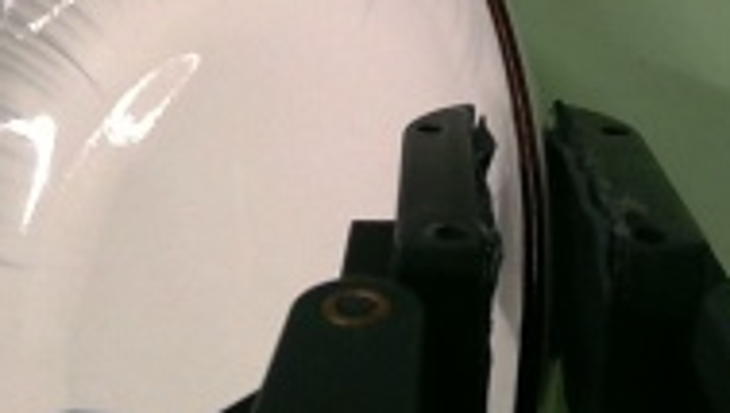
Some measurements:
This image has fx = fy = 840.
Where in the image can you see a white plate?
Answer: (191, 210)
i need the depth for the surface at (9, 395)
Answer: About 0.197 m.
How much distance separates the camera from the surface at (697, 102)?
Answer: About 0.125 m.
